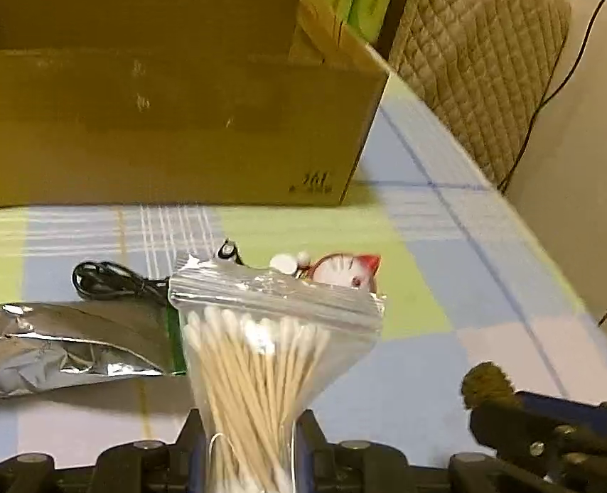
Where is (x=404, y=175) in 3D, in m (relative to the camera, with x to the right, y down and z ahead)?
(0.099, -0.071, 0.515)

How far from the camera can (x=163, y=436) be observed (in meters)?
0.260

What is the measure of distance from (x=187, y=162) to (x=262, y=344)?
243mm

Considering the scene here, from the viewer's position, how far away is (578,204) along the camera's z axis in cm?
95.8

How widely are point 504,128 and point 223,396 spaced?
101.5cm

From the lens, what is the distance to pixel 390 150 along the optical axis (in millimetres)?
542

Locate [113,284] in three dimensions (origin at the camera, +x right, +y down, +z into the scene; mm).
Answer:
(-116, 22, 309)

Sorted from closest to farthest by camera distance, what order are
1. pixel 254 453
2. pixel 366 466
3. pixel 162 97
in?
pixel 366 466 → pixel 254 453 → pixel 162 97

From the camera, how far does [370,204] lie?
462 mm

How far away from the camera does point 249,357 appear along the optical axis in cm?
14.8

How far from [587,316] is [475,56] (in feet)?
2.006

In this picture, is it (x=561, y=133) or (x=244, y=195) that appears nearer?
(x=244, y=195)

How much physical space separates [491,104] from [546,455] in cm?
91.1

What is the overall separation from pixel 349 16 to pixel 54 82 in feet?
1.707

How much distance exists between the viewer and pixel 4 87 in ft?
0.907

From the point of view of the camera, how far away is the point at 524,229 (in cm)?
50.9

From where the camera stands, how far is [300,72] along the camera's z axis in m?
0.338

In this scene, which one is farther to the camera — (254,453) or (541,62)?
(541,62)

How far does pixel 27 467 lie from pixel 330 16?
0.444 m

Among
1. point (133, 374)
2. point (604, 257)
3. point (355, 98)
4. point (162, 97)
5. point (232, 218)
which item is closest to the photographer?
point (133, 374)

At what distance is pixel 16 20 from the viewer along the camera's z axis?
42.0 cm

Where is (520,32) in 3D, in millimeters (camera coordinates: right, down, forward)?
(412, -406, 880)

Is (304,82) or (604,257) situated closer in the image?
(304,82)
